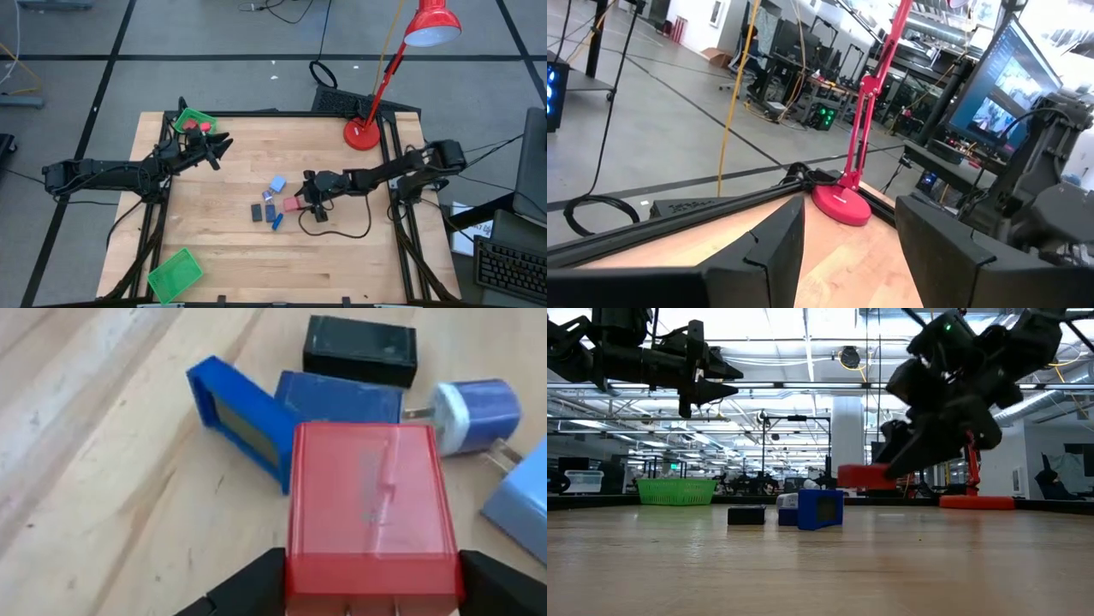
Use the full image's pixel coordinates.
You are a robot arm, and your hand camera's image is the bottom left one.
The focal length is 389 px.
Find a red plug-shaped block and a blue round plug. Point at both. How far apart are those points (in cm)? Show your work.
Red plug-shaped block: at (373, 519), depth ≈ 10.2 cm
Blue round plug: at (473, 411), depth ≈ 17.4 cm
Offset across the image ≈ 6.9 cm
Depth offset = 17.4 - 10.2 = 7.2 cm
Total distance = √(offset across the image² + depth offset²) = √(6.9² + 7.2²) = 10.0 cm
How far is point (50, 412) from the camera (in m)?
0.19
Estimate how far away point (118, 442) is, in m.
0.18
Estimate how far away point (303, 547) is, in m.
0.10
